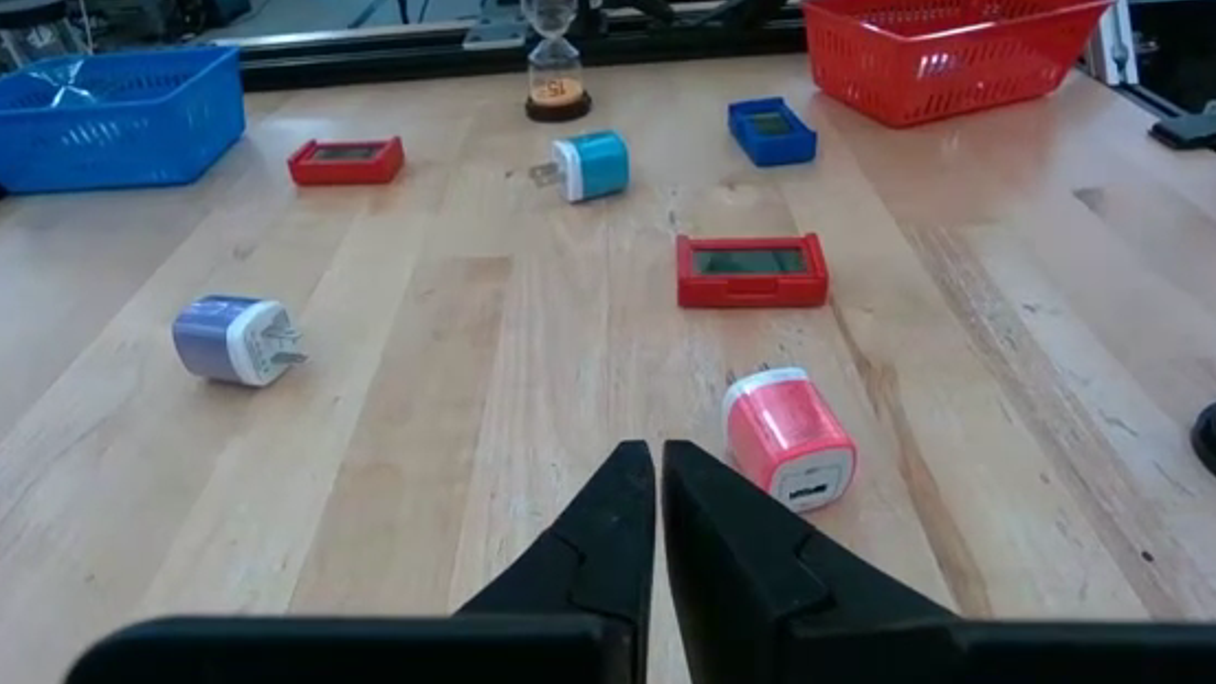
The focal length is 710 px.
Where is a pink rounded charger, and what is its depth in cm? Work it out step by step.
Position in the image: (788, 432)
Opposite edges: (742, 379), (828, 505)
Size in the image = sqrt((828 - 742)^2 + (505 - 379)^2) = 153 px
Real size: about 4.5 cm
Depth = focal length * real size / size in the image = 710 * 4.5 / 153 = 20.9 cm
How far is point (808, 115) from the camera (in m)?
0.459
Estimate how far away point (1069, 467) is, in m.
0.223
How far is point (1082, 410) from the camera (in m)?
0.241
